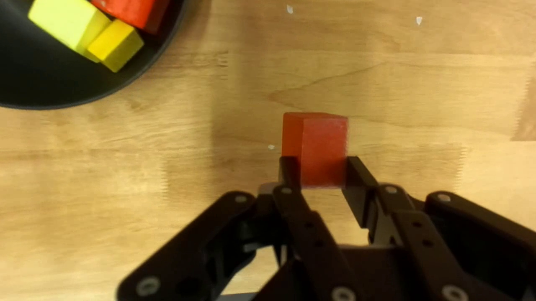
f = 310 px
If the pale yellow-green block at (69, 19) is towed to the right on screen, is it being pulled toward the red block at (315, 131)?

Yes.

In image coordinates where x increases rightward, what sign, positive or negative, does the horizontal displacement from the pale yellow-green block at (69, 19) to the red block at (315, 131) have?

Positive.

